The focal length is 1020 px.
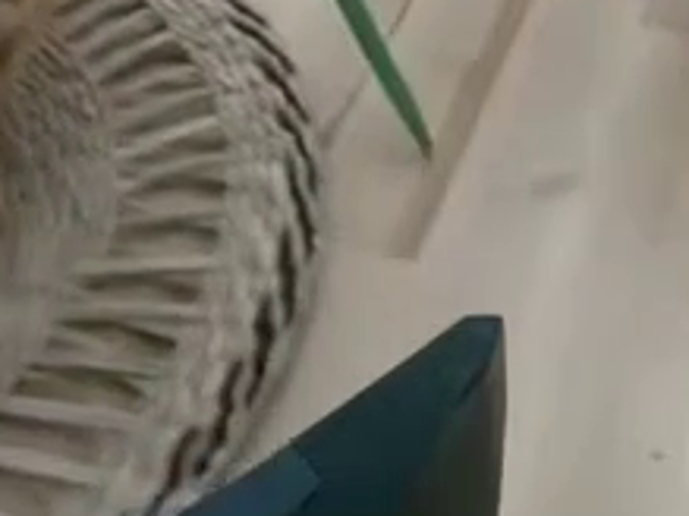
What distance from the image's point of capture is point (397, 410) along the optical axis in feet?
0.271

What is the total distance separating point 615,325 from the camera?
0.296 metres

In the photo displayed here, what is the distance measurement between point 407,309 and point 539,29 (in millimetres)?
143

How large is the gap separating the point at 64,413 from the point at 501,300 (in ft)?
0.397

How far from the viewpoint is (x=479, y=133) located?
353 millimetres

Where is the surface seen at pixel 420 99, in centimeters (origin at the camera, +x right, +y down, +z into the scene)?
(2.7, -5.7, 36.8)

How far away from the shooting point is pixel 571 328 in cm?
29.7

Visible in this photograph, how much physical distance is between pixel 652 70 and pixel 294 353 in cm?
17.4

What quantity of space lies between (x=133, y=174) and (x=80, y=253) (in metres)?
0.033

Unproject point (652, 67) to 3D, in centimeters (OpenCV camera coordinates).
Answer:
(11.5, -7.2, 36.8)

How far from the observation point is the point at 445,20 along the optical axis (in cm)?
39.5

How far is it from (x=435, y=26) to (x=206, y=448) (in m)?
0.193

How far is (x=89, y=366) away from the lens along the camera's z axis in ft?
0.985

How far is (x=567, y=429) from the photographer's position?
0.276 meters

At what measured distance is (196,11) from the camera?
39.2 centimetres

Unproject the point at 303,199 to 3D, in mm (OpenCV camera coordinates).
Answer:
(-11, -19, 331)

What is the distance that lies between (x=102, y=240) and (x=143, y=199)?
0.019 meters

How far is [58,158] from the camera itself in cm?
35.0
